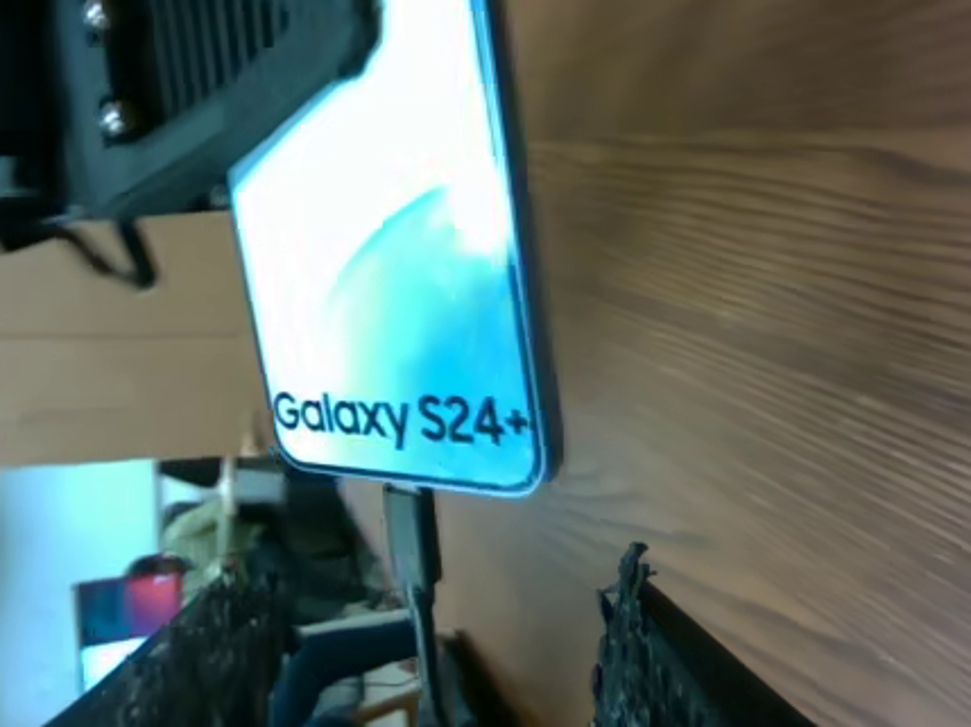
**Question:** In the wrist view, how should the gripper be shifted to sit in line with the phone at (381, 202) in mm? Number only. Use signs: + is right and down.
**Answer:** (-12, -39)

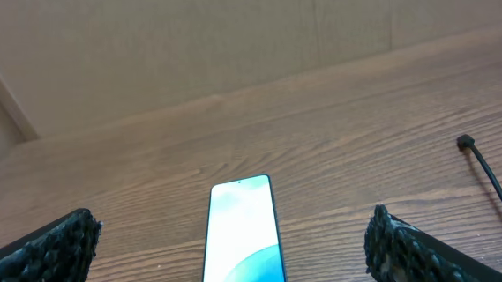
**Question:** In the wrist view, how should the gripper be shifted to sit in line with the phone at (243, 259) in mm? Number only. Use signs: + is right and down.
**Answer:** (+8, +155)

